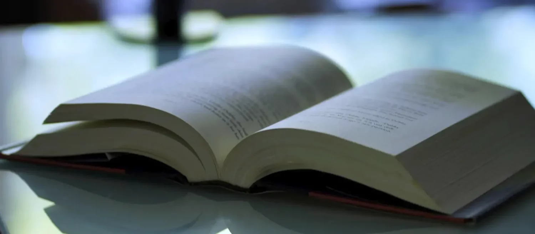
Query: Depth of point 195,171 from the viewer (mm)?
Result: Somewhere near 665 millimeters.
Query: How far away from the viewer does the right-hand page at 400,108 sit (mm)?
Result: 670 millimeters.
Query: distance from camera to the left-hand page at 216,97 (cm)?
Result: It's about 70.8 centimeters away.
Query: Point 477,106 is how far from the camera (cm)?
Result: 68.3 centimeters.
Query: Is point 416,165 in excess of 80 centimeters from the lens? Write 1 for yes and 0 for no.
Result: 0
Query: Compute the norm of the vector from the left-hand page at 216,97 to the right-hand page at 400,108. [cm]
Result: Roughly 12.5 centimeters in a straight line.
